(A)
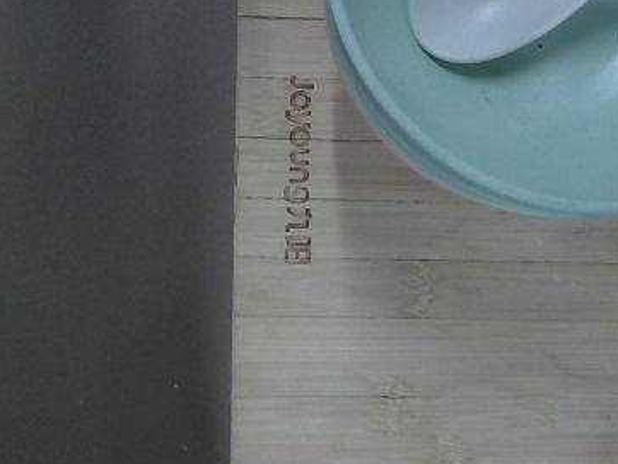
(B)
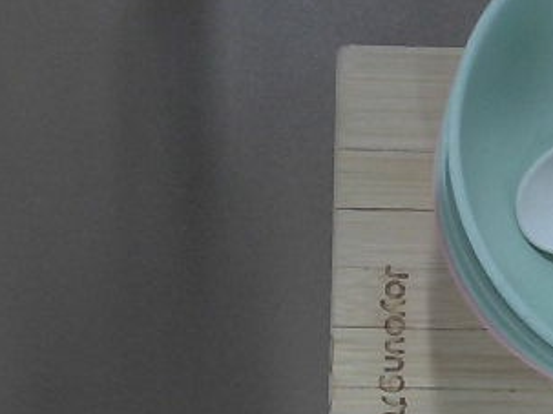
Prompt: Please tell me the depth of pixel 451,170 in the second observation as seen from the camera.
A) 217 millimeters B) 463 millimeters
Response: A

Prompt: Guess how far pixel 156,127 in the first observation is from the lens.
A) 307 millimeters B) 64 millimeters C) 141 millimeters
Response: A

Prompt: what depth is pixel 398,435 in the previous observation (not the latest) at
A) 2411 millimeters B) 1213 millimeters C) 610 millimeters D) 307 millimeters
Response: D

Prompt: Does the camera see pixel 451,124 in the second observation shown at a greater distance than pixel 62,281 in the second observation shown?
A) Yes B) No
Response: B

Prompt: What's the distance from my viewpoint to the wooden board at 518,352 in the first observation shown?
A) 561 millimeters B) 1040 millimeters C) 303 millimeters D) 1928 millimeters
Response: C

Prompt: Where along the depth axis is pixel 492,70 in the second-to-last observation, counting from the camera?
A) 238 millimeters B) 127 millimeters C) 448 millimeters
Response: A

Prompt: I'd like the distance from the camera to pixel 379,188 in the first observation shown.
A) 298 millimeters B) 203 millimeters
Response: A

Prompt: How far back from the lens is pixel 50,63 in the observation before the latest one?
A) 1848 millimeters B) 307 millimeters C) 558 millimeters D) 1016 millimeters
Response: B

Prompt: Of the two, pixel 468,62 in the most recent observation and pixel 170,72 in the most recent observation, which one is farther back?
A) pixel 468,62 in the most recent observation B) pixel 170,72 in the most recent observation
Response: B

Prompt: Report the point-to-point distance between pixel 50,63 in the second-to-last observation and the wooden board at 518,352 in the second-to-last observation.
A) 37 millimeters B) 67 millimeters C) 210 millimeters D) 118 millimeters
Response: C

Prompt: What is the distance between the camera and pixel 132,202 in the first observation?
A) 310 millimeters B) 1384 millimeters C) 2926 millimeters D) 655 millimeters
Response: A

